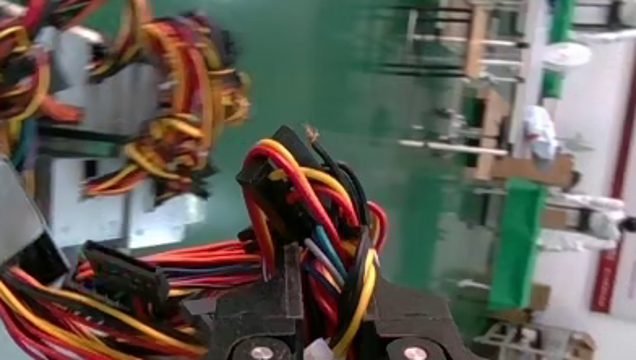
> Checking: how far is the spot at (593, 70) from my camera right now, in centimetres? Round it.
488
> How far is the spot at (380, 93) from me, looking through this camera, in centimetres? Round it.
310
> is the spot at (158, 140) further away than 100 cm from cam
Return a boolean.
false
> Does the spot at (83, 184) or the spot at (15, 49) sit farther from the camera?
spot at (83, 184)
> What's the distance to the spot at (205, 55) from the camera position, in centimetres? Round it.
52
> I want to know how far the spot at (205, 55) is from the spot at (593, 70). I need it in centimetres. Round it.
479
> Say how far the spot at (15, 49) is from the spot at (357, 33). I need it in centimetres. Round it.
253
